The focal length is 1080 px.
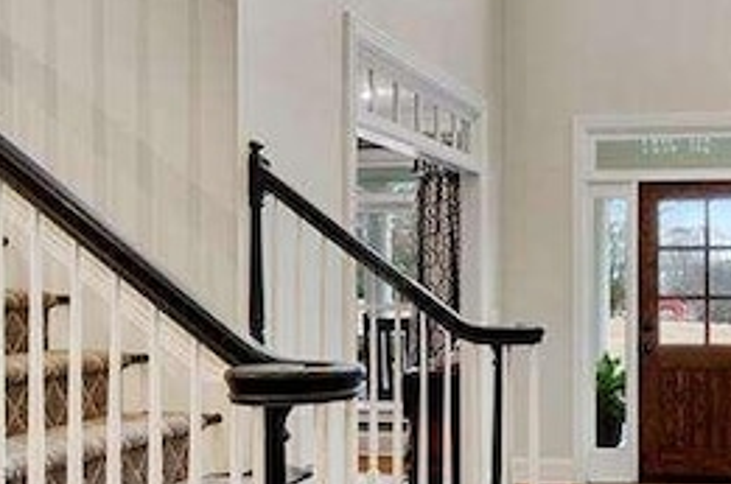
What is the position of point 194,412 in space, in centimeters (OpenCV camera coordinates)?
(-29, 30, 197)

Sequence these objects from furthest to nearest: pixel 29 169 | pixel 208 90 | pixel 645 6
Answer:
pixel 645 6, pixel 208 90, pixel 29 169

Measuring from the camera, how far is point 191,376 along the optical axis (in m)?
1.97

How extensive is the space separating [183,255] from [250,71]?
0.62 m

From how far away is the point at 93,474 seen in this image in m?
2.91

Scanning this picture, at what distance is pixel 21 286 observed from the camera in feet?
12.6

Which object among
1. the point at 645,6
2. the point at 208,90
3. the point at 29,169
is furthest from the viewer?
the point at 645,6

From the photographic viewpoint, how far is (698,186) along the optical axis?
22.4ft

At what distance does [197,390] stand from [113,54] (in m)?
1.92

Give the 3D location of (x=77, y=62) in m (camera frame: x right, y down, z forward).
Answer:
(-0.91, -0.58, 3.67)

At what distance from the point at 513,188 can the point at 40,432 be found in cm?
524

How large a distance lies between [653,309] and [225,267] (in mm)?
4136

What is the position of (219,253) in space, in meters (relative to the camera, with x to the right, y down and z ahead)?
(-0.44, 0.04, 3.50)

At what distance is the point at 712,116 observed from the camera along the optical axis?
21.9ft

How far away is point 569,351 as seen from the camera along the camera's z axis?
6.90 m

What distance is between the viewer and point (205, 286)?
352 centimetres

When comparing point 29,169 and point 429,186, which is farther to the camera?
point 429,186

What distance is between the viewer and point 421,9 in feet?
17.3

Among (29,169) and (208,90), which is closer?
(29,169)

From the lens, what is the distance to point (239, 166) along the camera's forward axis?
3449 millimetres

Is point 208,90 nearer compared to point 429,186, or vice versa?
point 208,90

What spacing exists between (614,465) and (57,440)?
470 cm

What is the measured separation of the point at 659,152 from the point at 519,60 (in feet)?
3.62
